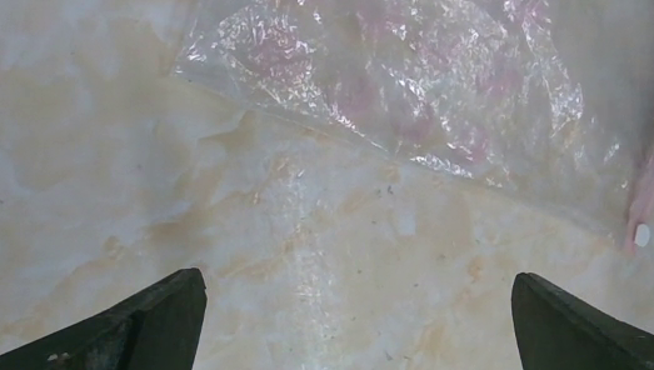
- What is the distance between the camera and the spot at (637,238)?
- 36.9cm
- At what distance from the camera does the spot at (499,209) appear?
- 31.4cm
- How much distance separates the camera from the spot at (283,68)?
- 25.6cm
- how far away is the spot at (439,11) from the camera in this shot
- 29.4cm
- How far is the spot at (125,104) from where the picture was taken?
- 22.7cm
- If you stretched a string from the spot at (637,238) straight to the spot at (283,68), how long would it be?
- 28.1cm
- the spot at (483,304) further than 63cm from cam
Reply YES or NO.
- NO
